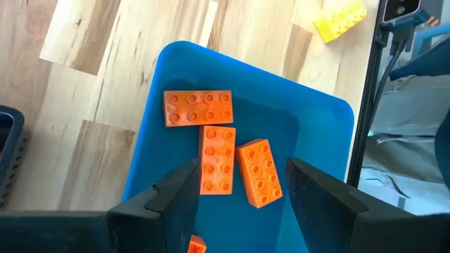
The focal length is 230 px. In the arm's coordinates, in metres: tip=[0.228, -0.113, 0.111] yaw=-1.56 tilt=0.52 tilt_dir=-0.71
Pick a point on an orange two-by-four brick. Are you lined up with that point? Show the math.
Orange two-by-four brick: pixel (194, 107)
Spot straight below the gripper: (191, 152)
Offset right in the picture ≈ -0.004 m
Offset up in the picture ≈ 0.042 m
Picture right, in the arm's axes = (cos(yaw), sin(yaw)) = (cos(-1.56), sin(-1.56)) = (0.011, -1.000)
Picture up, in the arm's axes = (-sin(yaw), cos(yaw)) = (1.000, 0.011)
Move = offset right * picture right + offset up * picture up = -0.004 * (0.011, -1.000) + 0.042 * (1.000, 0.011) = (0.042, 0.004) m
Target = tip + move = (0.228, -0.113) + (0.042, 0.004) = (0.270, -0.109) m
Length of the move = sqrt(0.042^2 + 0.004^2) = 0.042 m
Lined up (within 0.02 m)? 0.042 >= 0.02, so no
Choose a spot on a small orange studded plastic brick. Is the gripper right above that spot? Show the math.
Small orange studded plastic brick: pixel (218, 136)
Spot straight below the gripper: (191, 152)
Offset right in the picture ≈ 0.020 m
Offset up in the picture ≈ 0.016 m
Picture right, in the arm's axes = (cos(yaw), sin(yaw)) = (cos(-1.56), sin(-1.56)) = (0.011, -1.000)
Picture up, in the arm's axes = (-sin(yaw), cos(yaw)) = (1.000, 0.011)
Move = offset right * picture right + offset up * picture up = 0.020 * (0.011, -1.000) + 0.016 * (1.000, 0.011) = (0.016, -0.020) m
Target = tip + move = (0.228, -0.113) + (0.016, -0.020) = (0.244, -0.133) m
Length of the move = sqrt(0.016^2 + (-0.020)^2) = 0.026 m
Lined up (within 0.02 m)? 0.026 >= 0.02, so no
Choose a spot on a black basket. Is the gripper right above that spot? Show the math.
Black basket: pixel (13, 140)
Spot straight below the gripper: (191, 152)
Offset right in the picture ≈ -0.122 m
Offset up in the picture ≈ 0.013 m
Picture right, in the arm's axes = (cos(yaw), sin(yaw)) = (cos(-1.56), sin(-1.56)) = (0.011, -1.000)
Picture up, in the arm's axes = (-sin(yaw), cos(yaw)) = (1.000, 0.011)
Move = offset right * picture right + offset up * picture up = -0.122 * (0.011, -1.000) + 0.013 * (1.000, 0.011) = (0.012, 0.122) m
Target = tip + move = (0.228, -0.113) + (0.012, 0.122) = (0.240, 0.009) m
Length of the move = sqrt(0.012^2 + 0.122^2) = 0.123 m
Lined up (within 0.02 m)? 0.123 >= 0.02, so no
